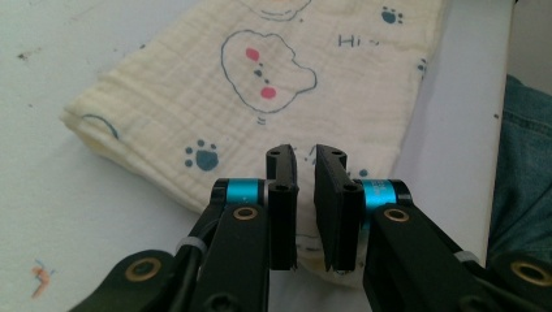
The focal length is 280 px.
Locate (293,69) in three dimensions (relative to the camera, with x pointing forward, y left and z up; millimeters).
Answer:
(164, -10, 50)

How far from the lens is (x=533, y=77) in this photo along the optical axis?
97.6 centimetres

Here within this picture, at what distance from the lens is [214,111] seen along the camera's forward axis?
0.14 meters

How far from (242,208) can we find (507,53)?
217mm

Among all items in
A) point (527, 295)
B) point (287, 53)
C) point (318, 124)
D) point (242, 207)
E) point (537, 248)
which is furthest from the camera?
point (537, 248)

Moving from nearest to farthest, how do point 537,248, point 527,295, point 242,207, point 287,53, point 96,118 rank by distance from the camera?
point 527,295 → point 242,207 → point 96,118 → point 287,53 → point 537,248

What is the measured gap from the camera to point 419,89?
166 millimetres

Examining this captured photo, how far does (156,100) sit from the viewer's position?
5.22 inches

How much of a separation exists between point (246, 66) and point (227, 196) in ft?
0.32

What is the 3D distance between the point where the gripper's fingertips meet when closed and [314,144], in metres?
0.02

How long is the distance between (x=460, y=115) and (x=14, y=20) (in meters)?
0.28

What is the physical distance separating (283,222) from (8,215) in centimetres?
12.1

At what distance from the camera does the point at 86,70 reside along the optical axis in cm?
16.4

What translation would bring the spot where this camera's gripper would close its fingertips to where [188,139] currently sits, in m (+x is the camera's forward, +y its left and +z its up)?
(0.015, 0.050, 0.015)

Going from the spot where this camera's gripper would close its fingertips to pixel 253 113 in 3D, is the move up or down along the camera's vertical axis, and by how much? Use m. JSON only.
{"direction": "up", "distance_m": 0.029}

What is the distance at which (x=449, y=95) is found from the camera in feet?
0.54

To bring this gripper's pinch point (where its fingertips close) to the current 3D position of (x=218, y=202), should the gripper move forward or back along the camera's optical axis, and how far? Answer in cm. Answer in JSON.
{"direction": "back", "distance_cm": 3.3}

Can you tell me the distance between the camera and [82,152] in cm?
13.5

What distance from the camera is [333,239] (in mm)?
77

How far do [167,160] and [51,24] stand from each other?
150 mm

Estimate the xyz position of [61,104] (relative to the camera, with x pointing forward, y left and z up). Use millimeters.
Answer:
(150, 115, 28)

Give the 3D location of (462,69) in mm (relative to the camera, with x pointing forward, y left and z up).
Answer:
(177, -118, 55)

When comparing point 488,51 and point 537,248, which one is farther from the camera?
point 537,248

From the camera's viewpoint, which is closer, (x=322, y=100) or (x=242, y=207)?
(x=242, y=207)

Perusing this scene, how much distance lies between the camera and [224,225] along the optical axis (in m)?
0.07
